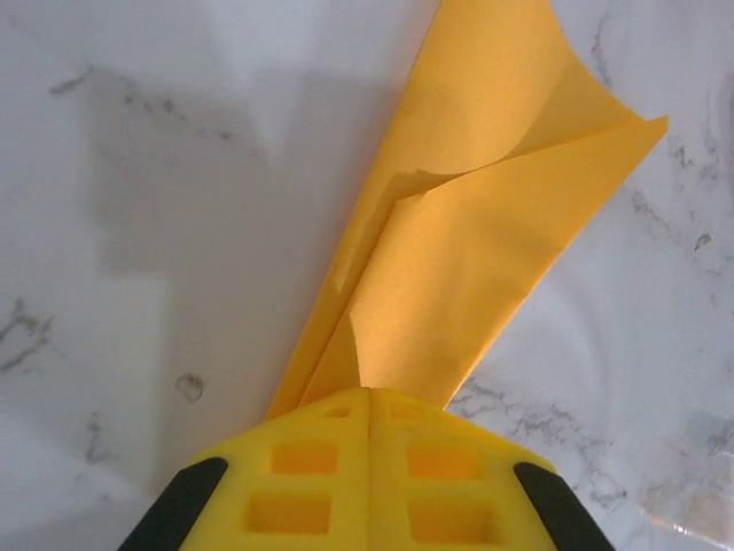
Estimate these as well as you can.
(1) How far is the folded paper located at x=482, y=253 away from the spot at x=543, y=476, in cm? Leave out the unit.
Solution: 5.9
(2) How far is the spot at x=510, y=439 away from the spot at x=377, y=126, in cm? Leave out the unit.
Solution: 9.3
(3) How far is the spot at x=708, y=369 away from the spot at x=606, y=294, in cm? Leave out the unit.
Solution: 10.7
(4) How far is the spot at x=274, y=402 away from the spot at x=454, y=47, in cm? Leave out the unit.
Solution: 8.1
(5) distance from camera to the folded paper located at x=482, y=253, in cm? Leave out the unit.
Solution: 10.9
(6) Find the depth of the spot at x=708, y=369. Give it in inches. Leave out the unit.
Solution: 8.1
